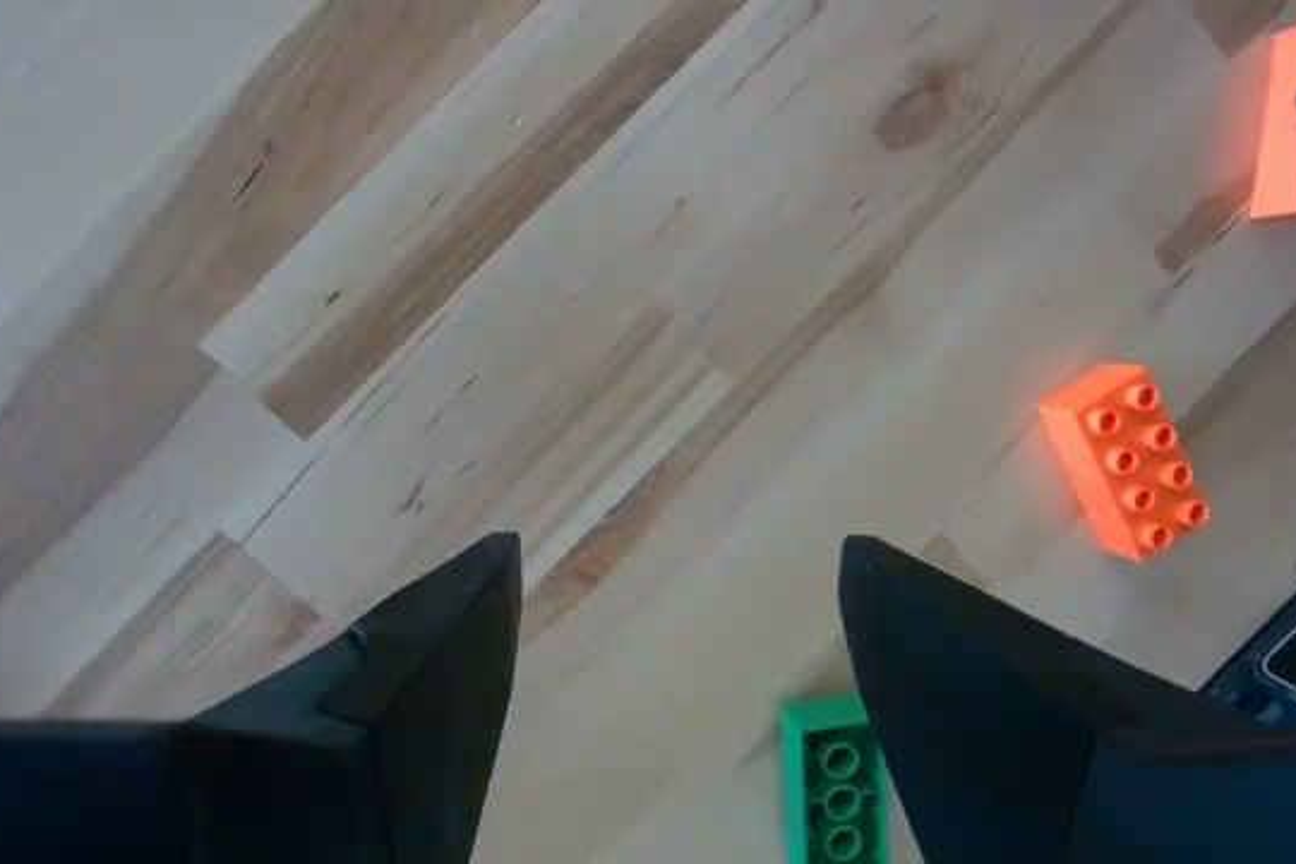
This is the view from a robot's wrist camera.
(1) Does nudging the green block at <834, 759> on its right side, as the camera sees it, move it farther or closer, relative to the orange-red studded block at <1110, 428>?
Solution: farther
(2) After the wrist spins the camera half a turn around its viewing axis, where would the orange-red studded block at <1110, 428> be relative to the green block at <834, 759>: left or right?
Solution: left
